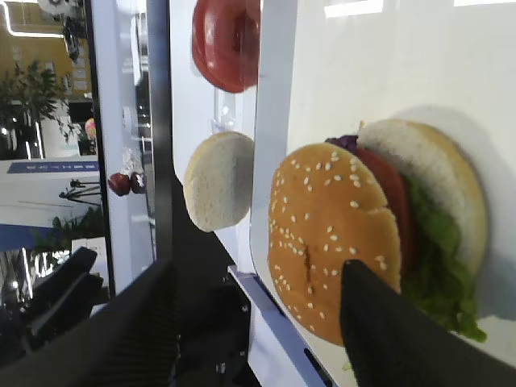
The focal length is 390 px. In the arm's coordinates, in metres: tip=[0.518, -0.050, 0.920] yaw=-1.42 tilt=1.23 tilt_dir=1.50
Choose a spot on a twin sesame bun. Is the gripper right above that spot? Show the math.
Twin sesame bun: pixel (330, 218)
Going straight down, the gripper lands at: (391, 269)
Gap right in the picture ≈ -0.018 m
Gap up in the picture ≈ 0.014 m
Picture right, in the arm's axes = (cos(yaw), sin(yaw)) = (cos(-1.42), sin(-1.42)) = (0.150, -0.989)
Picture up, in the arm's axes = (-sin(yaw), cos(yaw)) = (0.989, 0.150)
Move = gap right · picture right + gap up · picture up = -0.018 · (0.150, -0.989) + 0.014 · (0.989, 0.150) = (0.011, 0.020) m
Target = tip + move = (0.518, -0.050) + (0.011, 0.020) = (0.529, -0.030) m
Distance to move = √(0.011² + 0.020²) = 0.023 m
Lined up (within 0.02 m)? 0.023 ≥ 0.02, so no
